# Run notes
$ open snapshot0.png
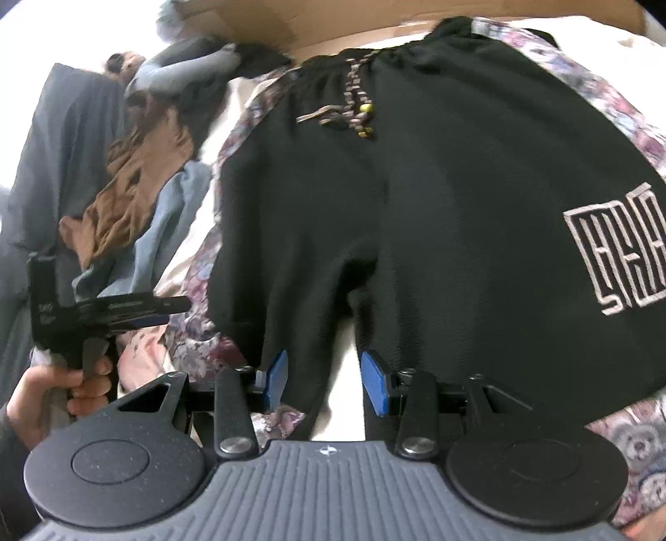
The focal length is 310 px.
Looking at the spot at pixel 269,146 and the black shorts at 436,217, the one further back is the spot at pixel 269,146.
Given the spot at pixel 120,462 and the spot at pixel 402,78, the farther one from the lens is the spot at pixel 402,78.
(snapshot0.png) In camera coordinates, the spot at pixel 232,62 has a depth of 560 mm.
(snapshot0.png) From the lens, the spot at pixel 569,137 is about 165 mm away.
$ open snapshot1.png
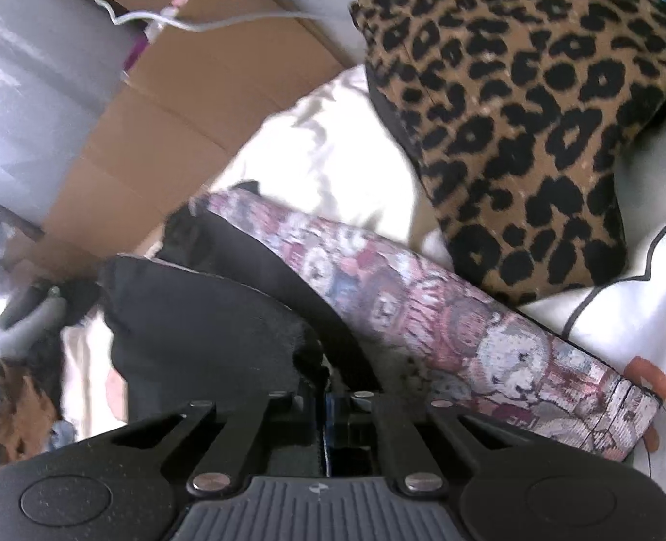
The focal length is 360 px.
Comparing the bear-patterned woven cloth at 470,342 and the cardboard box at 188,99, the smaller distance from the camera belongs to the bear-patterned woven cloth.
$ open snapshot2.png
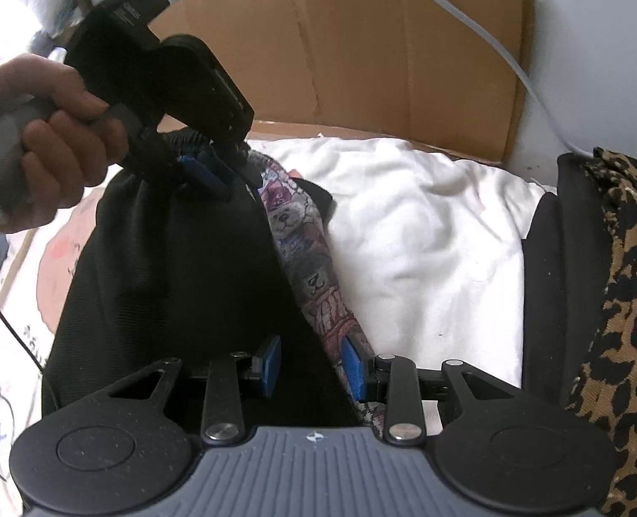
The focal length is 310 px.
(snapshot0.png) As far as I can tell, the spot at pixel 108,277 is 468 mm from the camera.
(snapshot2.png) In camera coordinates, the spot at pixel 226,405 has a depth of 63 mm.
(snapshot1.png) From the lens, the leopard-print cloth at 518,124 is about 150 mm away.
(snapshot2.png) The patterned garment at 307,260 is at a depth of 199 mm.
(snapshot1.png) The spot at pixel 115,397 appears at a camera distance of 418 mm.
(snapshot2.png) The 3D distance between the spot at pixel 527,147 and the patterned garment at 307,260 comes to 255 mm.
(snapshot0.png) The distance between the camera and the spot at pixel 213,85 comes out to 502 mm.
